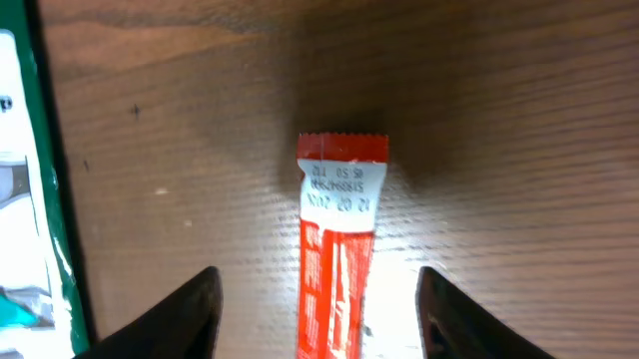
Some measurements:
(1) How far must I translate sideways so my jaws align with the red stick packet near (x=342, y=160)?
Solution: Just about 0.9 cm to the right.
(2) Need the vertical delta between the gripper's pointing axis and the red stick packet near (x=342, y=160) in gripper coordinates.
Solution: Roughly 3.1 cm up.
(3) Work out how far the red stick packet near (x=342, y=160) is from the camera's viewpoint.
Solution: The depth is 11.0 cm.
